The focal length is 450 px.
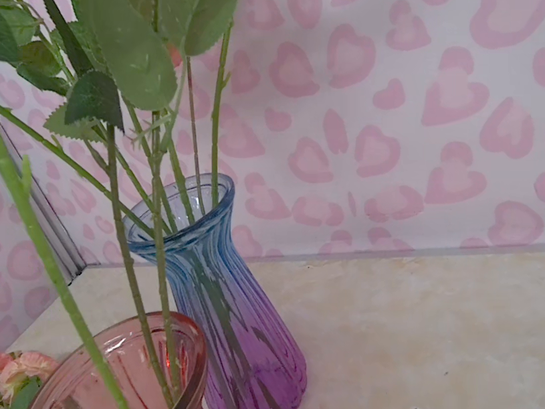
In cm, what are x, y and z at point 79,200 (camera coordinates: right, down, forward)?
(-35.2, -0.3, 81.9)

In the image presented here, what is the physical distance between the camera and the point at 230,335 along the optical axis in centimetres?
37.8

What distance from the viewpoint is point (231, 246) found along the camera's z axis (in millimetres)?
376

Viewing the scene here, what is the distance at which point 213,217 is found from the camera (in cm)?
32.7

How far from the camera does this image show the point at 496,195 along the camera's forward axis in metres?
0.527

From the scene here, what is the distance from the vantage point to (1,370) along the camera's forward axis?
1.883ft

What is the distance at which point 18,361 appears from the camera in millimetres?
561

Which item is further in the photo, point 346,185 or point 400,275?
point 346,185

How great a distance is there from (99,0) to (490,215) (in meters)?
0.484

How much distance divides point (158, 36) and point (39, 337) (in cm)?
63.2

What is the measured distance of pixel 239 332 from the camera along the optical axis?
38.1 centimetres

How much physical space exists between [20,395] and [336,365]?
35.9cm

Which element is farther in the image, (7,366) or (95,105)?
(7,366)

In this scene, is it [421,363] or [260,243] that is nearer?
[421,363]

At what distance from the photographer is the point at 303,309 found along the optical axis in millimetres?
550

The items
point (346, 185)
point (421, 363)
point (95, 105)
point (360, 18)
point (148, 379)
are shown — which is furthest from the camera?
point (346, 185)

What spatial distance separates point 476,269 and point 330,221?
0.658 ft

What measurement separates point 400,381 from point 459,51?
0.316 m

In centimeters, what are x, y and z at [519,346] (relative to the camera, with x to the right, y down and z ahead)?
(22.8, 12.4, 40.8)

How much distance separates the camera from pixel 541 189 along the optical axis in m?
0.505

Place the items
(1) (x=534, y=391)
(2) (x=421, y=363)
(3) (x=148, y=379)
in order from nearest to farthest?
(3) (x=148, y=379) → (1) (x=534, y=391) → (2) (x=421, y=363)

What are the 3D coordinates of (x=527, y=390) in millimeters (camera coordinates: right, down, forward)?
(215, 148, 368)

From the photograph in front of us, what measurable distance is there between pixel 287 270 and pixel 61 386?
417 millimetres
